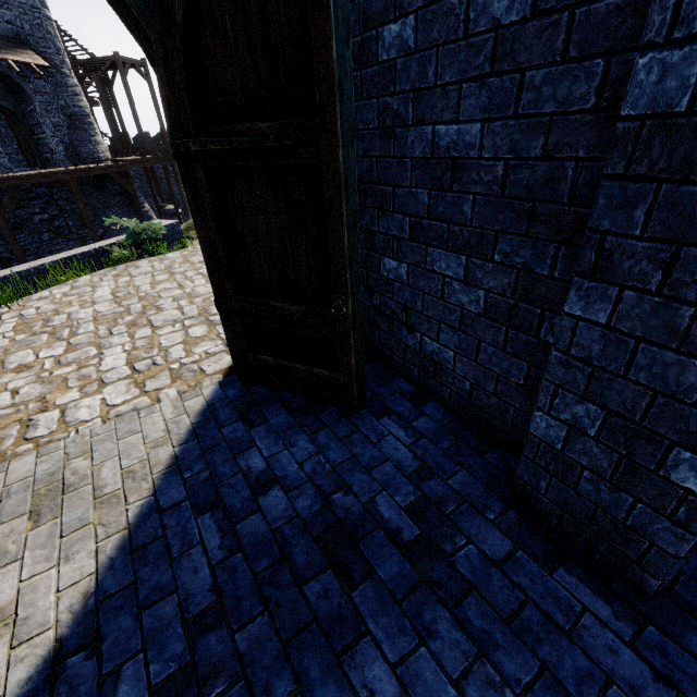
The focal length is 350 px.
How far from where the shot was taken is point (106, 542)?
217 centimetres

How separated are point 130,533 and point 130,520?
0.10 metres

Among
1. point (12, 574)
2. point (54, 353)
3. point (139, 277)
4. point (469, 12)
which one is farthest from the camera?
point (139, 277)

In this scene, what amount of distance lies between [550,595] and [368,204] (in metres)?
2.89

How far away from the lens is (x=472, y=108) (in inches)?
76.5

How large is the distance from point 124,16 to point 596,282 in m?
3.36

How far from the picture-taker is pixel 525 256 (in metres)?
1.97

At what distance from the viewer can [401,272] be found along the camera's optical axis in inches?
115

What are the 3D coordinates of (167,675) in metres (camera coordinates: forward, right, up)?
(1.61, -0.84, -1.51)

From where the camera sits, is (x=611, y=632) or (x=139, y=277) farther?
(x=139, y=277)

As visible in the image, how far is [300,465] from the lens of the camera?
2.59 m

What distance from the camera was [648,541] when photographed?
163cm

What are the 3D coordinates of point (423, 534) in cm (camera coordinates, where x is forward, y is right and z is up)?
(210, 45, -112)

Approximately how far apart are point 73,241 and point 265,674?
80.7 ft

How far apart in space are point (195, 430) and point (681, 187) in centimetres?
326

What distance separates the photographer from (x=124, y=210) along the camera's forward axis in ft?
75.4

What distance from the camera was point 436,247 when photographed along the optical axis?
2.50 m

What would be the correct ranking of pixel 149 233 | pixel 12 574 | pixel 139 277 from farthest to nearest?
pixel 149 233 → pixel 139 277 → pixel 12 574

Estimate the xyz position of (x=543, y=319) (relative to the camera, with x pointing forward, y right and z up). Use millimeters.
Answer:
(2008, 1126, 166)

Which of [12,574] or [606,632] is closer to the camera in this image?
[606,632]

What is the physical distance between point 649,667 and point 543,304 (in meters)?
1.73

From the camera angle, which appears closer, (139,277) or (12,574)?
(12,574)

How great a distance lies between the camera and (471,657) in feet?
5.25
